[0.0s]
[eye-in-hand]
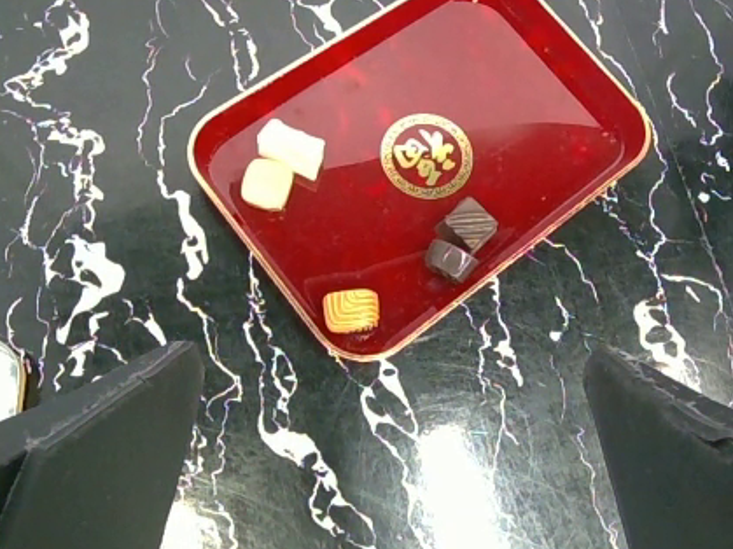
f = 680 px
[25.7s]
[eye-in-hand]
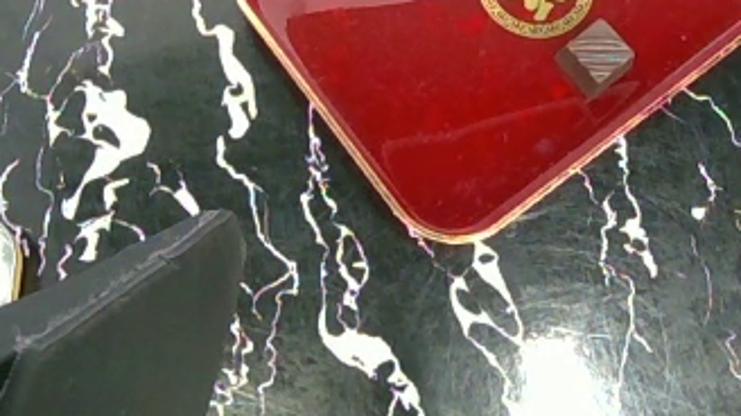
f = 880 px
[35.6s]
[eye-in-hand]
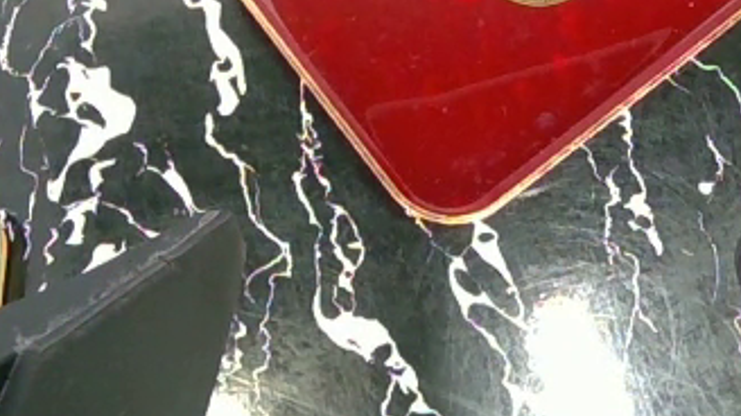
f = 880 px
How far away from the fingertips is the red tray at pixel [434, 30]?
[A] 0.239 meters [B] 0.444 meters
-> [A]
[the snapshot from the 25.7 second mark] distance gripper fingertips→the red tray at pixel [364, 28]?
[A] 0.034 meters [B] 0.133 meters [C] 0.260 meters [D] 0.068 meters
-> [C]
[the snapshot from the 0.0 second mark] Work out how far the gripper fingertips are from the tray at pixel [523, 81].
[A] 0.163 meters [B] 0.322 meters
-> [B]
